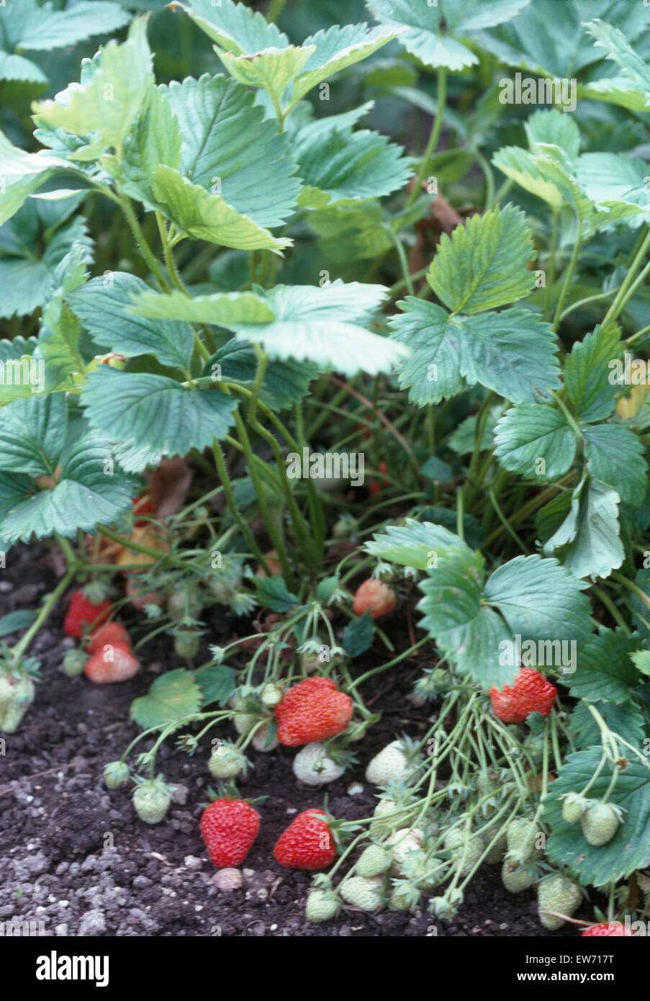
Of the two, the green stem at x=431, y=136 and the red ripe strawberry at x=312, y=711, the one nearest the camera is the red ripe strawberry.
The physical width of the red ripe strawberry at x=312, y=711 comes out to 28mm.
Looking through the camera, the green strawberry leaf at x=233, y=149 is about 596mm away.
